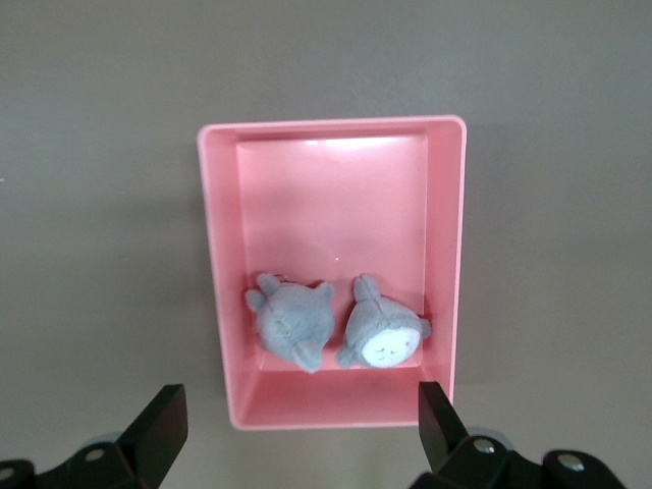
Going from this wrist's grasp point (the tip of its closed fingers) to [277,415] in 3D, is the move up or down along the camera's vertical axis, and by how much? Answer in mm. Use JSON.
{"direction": "down", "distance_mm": 132}

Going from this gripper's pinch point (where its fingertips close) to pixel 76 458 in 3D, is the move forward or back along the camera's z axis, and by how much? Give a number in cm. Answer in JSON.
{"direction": "back", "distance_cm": 6.1}

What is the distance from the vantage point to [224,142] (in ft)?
1.337

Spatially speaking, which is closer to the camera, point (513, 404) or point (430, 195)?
point (430, 195)

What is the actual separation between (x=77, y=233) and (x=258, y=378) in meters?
0.286

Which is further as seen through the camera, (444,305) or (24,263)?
(24,263)

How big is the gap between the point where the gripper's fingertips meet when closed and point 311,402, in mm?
325

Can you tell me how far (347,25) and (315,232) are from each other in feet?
0.752

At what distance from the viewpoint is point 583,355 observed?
514 mm

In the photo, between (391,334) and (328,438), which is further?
(328,438)

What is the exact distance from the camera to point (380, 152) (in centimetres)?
45.1

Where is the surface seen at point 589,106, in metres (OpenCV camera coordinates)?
(0.291, -0.156, 0.436)

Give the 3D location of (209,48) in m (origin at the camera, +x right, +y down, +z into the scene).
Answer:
(-0.129, -0.214, 0.424)

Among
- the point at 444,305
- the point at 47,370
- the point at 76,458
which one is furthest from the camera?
the point at 47,370

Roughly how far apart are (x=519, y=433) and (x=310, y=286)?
1.184 ft

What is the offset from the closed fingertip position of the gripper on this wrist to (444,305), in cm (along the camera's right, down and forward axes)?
(13.6, 0.4, 26.0)

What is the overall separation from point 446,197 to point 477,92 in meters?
0.132

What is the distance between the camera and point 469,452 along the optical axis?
0.332 feet

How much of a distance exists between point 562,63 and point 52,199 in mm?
603

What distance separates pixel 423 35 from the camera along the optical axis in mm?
419

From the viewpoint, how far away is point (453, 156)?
37.7 centimetres

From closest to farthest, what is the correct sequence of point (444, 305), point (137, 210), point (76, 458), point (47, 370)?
point (76, 458), point (444, 305), point (137, 210), point (47, 370)

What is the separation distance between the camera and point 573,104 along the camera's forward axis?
1.427 feet

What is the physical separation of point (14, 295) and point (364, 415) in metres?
0.461

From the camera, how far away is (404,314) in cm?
44.3

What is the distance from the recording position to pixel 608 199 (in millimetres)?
461

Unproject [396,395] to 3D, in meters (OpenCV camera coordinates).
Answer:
(0.082, 0.179, 0.470)
